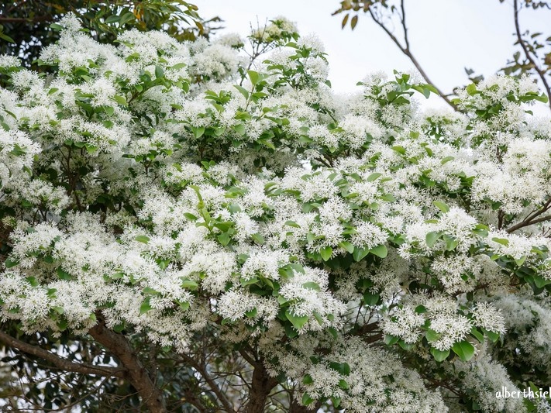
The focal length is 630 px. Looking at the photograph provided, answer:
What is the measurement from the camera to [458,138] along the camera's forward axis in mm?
4860

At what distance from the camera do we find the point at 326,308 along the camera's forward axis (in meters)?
3.44

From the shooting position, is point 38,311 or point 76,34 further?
point 76,34

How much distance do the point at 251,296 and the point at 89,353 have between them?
3663mm

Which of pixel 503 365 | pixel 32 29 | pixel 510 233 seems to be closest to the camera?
pixel 510 233

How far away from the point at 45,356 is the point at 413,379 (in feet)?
8.31

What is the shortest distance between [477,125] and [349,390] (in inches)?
82.5

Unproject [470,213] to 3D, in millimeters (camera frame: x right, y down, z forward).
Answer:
(1300, 46, 4205)

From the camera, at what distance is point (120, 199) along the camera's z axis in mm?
4657

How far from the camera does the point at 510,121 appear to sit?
14.5 ft

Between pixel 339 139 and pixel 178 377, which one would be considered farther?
pixel 178 377

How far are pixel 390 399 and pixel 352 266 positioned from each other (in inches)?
33.1

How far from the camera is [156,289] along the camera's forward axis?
330 centimetres

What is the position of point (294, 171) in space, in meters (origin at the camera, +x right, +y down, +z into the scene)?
(0.12, -0.23, 4.15)

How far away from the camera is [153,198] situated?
4.30 metres

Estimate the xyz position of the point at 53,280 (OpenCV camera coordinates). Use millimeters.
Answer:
(-1385, 460, 3983)

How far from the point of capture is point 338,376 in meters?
3.76

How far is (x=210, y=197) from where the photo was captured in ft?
12.2

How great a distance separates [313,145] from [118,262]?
5.41ft

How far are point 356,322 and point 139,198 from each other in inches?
71.8

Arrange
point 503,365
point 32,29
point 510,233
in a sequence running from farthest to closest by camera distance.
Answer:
1. point 32,29
2. point 503,365
3. point 510,233

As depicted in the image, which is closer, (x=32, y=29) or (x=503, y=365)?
(x=503, y=365)

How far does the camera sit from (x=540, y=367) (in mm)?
4909
